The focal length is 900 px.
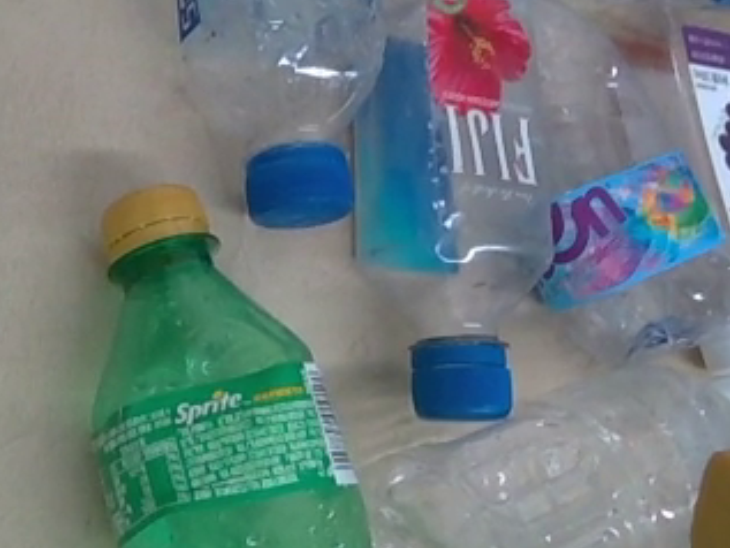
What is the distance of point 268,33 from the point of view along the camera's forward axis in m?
0.257

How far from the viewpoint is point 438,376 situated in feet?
0.919

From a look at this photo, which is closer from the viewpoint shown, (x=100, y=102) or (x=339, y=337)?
(x=100, y=102)

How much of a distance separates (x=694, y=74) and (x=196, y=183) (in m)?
0.214

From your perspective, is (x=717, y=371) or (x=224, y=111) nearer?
(x=224, y=111)

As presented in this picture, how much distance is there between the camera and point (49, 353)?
0.818 ft

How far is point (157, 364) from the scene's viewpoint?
0.224 meters

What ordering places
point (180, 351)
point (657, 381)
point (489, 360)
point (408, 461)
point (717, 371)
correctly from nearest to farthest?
point (180, 351) → point (408, 461) → point (489, 360) → point (657, 381) → point (717, 371)

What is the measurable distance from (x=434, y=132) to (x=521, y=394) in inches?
4.33

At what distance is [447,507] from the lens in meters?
0.248

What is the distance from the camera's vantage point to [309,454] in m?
0.219

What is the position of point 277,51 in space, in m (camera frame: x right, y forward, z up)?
(-0.026, 0.259, 0.066)

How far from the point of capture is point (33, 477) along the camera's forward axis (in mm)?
240

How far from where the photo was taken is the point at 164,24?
29.3 centimetres

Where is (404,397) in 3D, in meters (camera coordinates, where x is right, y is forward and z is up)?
(0.012, 0.308, -0.040)

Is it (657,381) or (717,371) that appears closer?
(657,381)

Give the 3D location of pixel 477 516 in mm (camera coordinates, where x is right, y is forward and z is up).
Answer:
(29, 249, -64)

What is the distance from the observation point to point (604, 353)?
33.7 cm

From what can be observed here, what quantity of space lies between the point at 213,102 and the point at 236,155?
27mm

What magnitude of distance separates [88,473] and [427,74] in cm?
15.3

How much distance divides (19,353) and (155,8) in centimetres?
12.4

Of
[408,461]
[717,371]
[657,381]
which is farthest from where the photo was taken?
[717,371]

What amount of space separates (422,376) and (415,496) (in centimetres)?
4.4
